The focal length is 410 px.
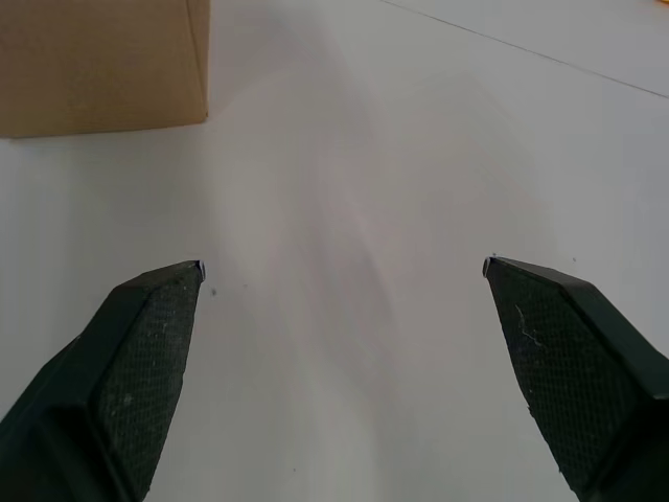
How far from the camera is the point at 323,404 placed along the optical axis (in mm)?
136

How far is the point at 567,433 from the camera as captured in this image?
0.070 m

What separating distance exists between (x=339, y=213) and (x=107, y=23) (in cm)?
10.7

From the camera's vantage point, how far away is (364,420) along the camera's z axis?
0.134 metres

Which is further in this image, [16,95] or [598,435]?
[16,95]

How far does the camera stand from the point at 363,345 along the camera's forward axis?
147mm

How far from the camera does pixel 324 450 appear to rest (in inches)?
5.03

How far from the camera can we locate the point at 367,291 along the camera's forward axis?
6.28 inches

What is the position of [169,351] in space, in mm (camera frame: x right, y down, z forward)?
(-31, 20, 79)

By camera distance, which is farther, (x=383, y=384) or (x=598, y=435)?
(x=383, y=384)

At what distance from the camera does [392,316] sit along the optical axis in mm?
154

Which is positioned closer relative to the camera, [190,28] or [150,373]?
[150,373]

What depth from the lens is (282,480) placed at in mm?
120

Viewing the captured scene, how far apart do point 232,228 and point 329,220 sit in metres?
0.041

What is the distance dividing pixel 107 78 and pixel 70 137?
1.76 inches

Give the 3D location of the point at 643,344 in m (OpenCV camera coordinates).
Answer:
(0.047, 0.015, 0.062)

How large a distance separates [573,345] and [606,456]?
1.7cm

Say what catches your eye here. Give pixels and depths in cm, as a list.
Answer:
- box [99, 62]: 14.3 cm
